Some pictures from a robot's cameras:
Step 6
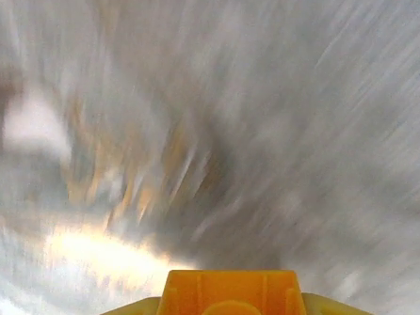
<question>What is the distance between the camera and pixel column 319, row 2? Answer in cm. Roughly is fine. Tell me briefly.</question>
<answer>The depth is 9 cm.</answer>
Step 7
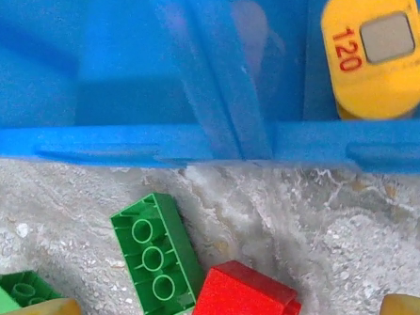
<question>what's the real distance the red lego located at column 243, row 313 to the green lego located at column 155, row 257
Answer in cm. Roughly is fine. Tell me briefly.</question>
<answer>Estimated: 6 cm.</answer>
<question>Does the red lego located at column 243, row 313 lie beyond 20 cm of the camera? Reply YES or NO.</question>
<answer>NO</answer>
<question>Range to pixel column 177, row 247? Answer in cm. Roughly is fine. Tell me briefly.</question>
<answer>Approximately 19 cm.</answer>
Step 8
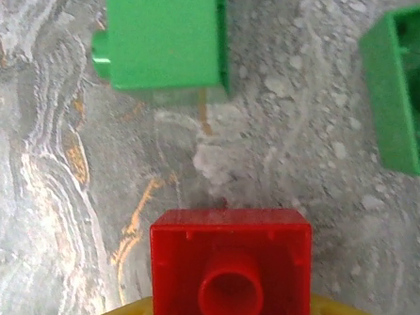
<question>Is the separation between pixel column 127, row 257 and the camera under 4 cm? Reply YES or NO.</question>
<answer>NO</answer>
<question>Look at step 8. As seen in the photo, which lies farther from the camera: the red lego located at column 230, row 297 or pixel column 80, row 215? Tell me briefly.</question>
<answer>Looks like pixel column 80, row 215.</answer>
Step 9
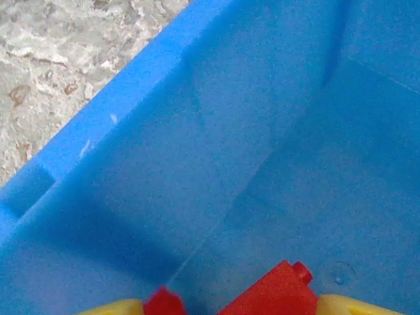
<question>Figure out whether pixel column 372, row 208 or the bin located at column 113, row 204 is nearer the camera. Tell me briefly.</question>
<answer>The bin located at column 113, row 204, by the look of it.</answer>
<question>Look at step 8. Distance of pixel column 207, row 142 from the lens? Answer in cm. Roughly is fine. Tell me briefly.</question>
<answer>Somewhere near 10 cm.</answer>
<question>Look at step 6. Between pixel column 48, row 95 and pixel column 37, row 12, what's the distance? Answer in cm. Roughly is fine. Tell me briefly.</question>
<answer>~2 cm</answer>
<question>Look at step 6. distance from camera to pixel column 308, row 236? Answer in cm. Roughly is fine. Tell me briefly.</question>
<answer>Roughly 11 cm from the viewpoint.</answer>
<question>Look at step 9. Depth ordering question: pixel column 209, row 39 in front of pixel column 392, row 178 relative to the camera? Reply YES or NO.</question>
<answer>YES</answer>
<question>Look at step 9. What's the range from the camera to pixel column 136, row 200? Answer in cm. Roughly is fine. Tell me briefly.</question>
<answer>Estimated at 11 cm.</answer>
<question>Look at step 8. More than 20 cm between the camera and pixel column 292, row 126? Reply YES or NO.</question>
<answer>NO</answer>
